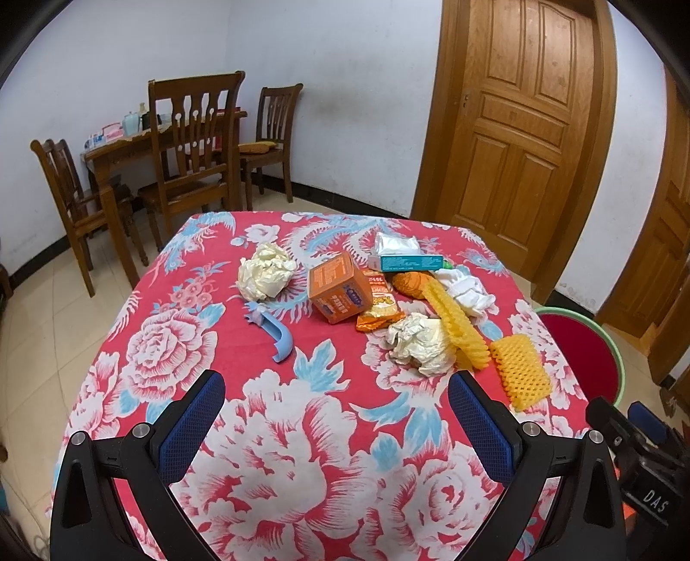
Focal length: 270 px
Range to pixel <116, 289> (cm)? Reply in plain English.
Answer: 107.2 cm or so.
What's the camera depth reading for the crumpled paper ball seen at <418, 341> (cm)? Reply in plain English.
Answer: It's about 22.5 cm away.
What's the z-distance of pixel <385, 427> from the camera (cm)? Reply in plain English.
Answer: Estimated at 19.5 cm.
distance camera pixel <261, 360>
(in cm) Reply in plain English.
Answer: About 23.4 cm from the camera.
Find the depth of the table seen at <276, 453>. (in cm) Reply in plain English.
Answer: Depth: 17.1 cm.
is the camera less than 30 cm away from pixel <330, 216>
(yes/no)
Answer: No
